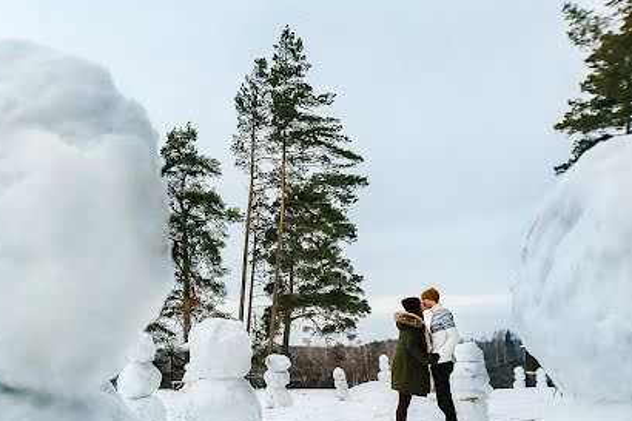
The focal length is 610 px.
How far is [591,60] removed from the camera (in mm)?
11317

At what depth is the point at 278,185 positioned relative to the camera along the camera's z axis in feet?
72.8

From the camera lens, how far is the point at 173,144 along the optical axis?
22.8m

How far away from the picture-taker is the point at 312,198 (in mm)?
21949

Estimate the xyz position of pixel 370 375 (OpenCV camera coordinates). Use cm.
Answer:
(171, 550, 2021)

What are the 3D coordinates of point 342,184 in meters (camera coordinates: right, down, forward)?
(0.76, -0.80, 22.13)

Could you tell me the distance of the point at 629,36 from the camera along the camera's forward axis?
1067cm

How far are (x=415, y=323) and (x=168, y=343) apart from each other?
1539 cm

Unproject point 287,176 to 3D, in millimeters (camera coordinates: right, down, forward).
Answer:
(-1163, -1116, 22251)

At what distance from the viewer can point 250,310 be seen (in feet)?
70.8

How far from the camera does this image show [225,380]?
4.56 m

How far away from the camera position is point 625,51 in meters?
10.8

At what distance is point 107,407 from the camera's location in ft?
3.72
